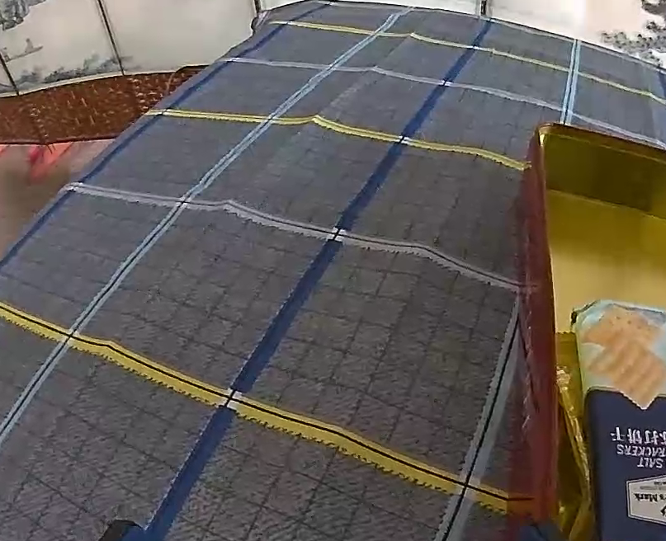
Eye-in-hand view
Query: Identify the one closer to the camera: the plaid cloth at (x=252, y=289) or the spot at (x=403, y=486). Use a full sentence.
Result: Depth-wise, of the plaid cloth at (x=252, y=289) and the spot at (x=403, y=486), the nearer is the spot at (x=403, y=486).
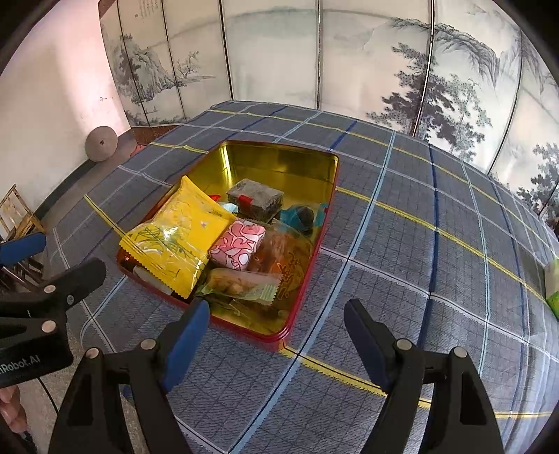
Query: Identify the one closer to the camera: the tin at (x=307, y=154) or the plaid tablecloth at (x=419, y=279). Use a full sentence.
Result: Depth-wise, of the tin at (x=307, y=154) and the plaid tablecloth at (x=419, y=279), the nearer is the plaid tablecloth.
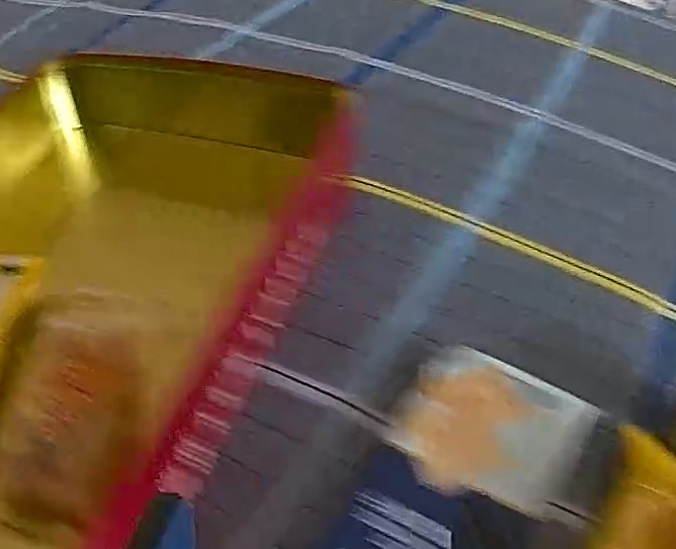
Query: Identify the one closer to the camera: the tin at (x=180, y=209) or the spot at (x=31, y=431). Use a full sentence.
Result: Depth-wise, of the tin at (x=180, y=209) and the spot at (x=31, y=431), the nearer is the spot at (x=31, y=431).
